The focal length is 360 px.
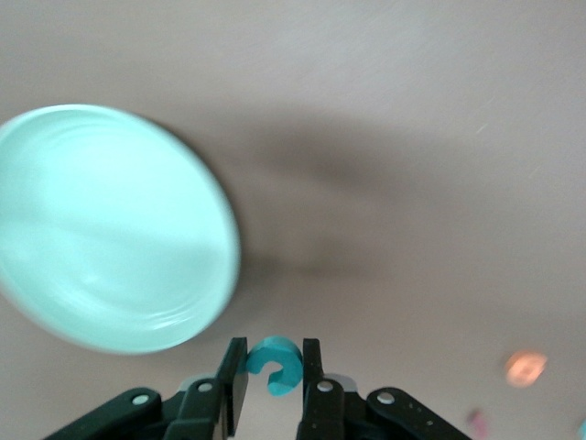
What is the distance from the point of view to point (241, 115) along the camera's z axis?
0.803ft

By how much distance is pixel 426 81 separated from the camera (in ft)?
0.744

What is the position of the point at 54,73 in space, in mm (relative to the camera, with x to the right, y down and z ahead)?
(-168, -105, 245)

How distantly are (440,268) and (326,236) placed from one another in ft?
0.302

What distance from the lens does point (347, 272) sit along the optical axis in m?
0.282

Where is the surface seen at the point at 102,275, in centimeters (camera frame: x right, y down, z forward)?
(-16.3, 4.3, 29.7)

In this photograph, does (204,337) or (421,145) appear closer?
(421,145)

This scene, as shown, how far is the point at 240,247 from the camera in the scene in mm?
281

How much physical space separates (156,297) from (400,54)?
26.0 cm

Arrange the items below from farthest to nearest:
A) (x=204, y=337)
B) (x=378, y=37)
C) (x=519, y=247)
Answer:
(x=204, y=337) > (x=519, y=247) > (x=378, y=37)

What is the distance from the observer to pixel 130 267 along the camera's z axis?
0.956 feet

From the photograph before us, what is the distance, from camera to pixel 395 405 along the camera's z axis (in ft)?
0.343

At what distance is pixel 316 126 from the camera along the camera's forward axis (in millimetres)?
243

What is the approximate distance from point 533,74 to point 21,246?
0.390 m

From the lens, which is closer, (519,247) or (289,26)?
(289,26)

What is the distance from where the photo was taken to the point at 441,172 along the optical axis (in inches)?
9.74

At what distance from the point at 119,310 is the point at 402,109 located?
0.277 m
